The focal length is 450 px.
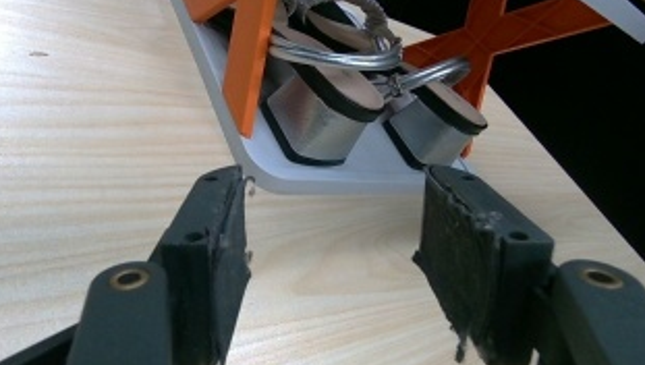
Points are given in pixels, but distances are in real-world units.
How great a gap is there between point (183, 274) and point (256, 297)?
0.457 ft

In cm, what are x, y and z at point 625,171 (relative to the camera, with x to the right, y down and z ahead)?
(71.3, -2.8, 109.4)

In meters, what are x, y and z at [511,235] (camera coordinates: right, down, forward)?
(0.031, 0.009, 0.076)

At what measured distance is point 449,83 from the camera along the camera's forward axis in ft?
1.206

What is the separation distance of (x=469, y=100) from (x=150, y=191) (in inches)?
11.84

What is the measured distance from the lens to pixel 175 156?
23.1 cm

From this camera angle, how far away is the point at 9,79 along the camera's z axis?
0.657 feet

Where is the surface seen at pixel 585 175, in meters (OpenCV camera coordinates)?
(0.652, -0.019, 1.148)

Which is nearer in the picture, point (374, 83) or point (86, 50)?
point (86, 50)

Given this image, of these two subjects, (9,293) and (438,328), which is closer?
(9,293)

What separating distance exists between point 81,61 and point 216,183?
0.631ft

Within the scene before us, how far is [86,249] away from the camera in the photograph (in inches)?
6.78

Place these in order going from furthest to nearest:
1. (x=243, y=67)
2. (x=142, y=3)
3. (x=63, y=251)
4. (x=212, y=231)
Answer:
(x=142, y=3), (x=243, y=67), (x=63, y=251), (x=212, y=231)

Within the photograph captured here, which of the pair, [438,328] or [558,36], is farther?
[558,36]

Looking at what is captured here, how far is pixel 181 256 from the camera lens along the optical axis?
71 millimetres

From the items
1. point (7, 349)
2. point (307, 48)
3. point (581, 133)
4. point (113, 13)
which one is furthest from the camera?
point (581, 133)

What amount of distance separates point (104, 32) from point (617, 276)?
0.281m

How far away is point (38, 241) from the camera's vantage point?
16.3cm

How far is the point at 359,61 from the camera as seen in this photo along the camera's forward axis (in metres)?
0.225

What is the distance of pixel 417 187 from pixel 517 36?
6.18 inches

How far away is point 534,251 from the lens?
0.242 feet

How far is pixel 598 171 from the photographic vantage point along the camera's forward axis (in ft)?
3.708

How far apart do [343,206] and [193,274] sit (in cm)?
22.0
